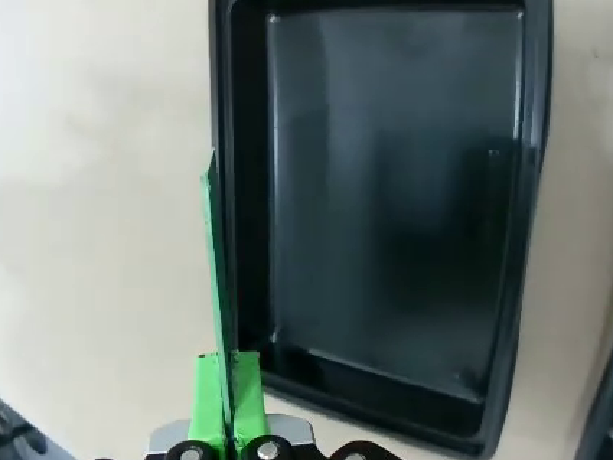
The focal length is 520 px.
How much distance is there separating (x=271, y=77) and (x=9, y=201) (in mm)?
293

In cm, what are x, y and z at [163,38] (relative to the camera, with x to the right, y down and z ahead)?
(-7.7, -10.6, 26.7)

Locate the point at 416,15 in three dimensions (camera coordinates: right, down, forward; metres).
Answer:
(0.045, -0.086, 0.195)

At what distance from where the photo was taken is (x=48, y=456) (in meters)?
2.603

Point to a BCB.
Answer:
[212, 271]

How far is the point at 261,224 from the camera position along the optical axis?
247mm

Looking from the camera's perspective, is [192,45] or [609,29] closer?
[609,29]

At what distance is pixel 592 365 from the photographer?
0.188 metres

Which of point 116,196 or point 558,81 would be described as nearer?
point 558,81

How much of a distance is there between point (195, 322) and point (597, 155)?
0.233 metres

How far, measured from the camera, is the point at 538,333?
0.199 meters

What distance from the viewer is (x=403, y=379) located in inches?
9.25

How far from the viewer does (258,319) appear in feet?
0.848

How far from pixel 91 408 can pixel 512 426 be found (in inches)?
13.41

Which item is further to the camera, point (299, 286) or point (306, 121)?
point (299, 286)

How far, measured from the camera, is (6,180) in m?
0.393

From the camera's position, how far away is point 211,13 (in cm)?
20.9

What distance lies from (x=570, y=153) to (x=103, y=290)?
30.5 cm
